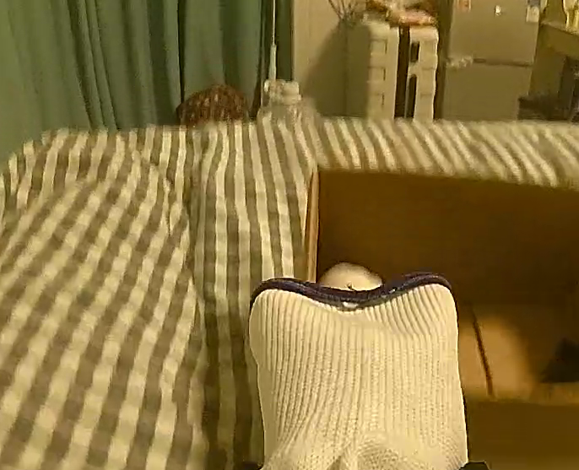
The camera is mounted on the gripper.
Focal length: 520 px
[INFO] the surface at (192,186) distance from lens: 47.7 centimetres
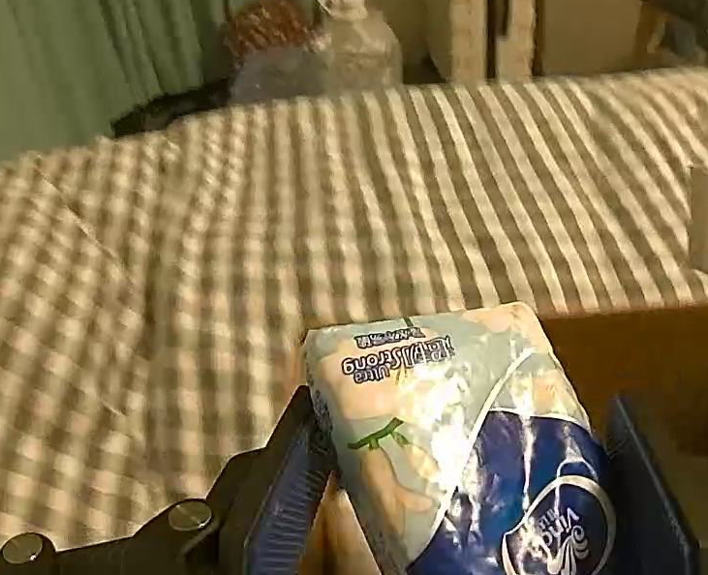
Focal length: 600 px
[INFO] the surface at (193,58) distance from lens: 207.7 centimetres
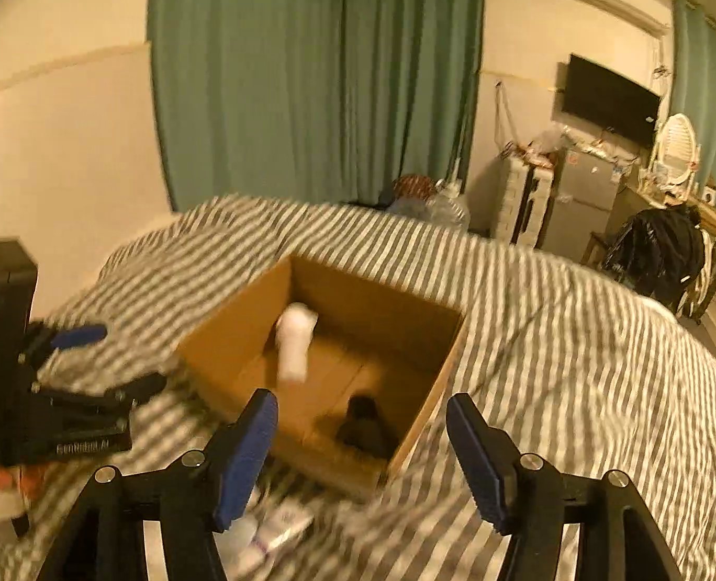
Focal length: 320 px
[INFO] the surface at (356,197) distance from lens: 245.5 centimetres
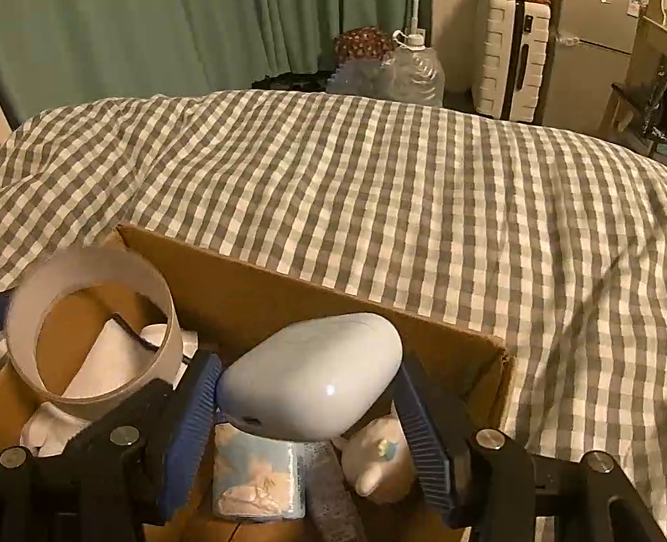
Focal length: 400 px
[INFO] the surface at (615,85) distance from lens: 107.5 centimetres
